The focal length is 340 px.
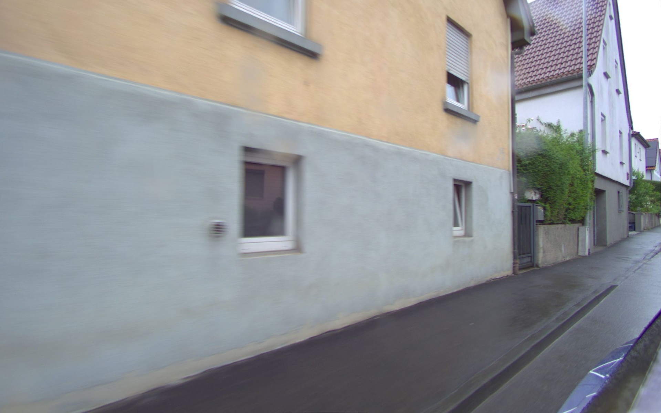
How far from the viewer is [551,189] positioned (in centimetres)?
830

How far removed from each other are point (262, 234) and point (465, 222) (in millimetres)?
4005

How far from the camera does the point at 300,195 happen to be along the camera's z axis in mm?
3490

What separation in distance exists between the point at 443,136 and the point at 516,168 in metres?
4.09

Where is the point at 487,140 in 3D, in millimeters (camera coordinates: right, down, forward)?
(2973, -1108, 6301)

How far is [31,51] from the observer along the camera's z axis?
209cm

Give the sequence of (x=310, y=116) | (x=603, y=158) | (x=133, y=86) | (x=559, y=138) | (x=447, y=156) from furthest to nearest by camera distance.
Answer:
(x=603, y=158)
(x=559, y=138)
(x=447, y=156)
(x=310, y=116)
(x=133, y=86)

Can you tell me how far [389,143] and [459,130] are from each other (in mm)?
1877

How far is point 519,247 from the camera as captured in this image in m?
6.92

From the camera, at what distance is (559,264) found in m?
8.12

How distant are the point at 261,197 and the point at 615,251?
1272 cm

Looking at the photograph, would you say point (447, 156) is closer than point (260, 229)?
No

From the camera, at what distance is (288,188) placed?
351 centimetres

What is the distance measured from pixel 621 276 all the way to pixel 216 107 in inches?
339

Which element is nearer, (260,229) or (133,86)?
(133,86)

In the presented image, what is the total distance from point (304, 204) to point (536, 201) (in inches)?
283

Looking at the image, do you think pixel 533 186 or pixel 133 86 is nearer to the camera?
pixel 133 86

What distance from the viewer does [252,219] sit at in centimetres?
321

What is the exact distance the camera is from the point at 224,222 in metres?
2.83

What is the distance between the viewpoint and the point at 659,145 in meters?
46.4

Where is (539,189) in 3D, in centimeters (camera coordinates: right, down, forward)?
(509, -30, 814)

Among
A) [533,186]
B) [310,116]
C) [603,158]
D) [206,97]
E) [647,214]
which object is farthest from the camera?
[647,214]

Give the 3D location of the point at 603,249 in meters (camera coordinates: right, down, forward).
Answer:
(9.34, 1.51, 11.50)
